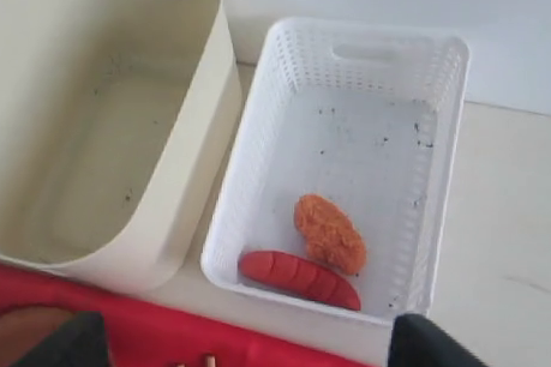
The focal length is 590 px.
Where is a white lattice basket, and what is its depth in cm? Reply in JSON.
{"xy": [353, 106], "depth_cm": 50.1}
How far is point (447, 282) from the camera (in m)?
0.441
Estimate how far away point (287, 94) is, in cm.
50.6
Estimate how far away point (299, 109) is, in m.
0.510
